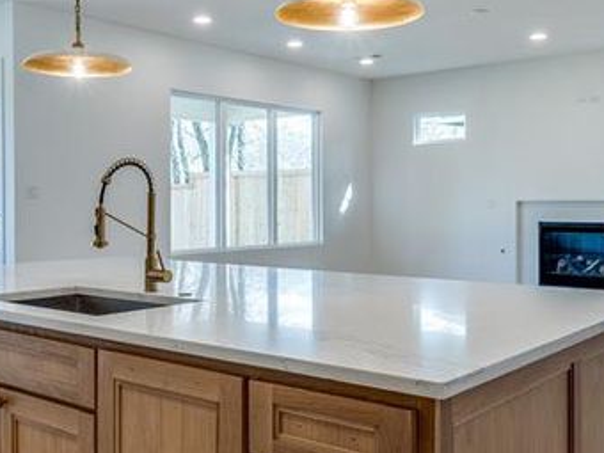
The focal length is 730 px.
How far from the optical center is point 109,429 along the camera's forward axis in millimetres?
1762

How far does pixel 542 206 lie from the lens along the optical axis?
27.9 ft

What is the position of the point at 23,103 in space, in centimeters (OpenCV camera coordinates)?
(-224, -98, 570)

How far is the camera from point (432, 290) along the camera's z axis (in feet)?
8.08

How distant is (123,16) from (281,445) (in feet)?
18.1

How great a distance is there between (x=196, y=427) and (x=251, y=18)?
17.4 feet

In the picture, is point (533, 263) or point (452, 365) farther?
point (533, 263)

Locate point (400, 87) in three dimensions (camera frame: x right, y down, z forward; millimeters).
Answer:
(1266, -1816, 9556)

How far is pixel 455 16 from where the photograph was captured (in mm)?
6454

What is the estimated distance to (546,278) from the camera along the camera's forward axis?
8.55m

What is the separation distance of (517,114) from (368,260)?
273 cm

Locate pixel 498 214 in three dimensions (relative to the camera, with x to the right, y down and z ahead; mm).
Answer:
(2325, -151, 8820)

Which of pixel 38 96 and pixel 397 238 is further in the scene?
pixel 397 238

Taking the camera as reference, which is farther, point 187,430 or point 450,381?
point 187,430

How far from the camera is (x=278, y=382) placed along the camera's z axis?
1.45m

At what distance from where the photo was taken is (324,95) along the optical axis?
29.5 feet

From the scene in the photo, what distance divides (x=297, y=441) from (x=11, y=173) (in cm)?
494

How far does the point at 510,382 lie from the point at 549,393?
233 mm

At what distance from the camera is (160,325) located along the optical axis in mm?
1761

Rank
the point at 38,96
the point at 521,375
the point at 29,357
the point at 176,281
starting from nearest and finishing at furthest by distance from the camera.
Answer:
the point at 521,375, the point at 29,357, the point at 176,281, the point at 38,96

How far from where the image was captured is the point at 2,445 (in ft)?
6.70

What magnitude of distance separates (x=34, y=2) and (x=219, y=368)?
5113 mm

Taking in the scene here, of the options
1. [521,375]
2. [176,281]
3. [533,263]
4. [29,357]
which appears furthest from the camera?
[533,263]
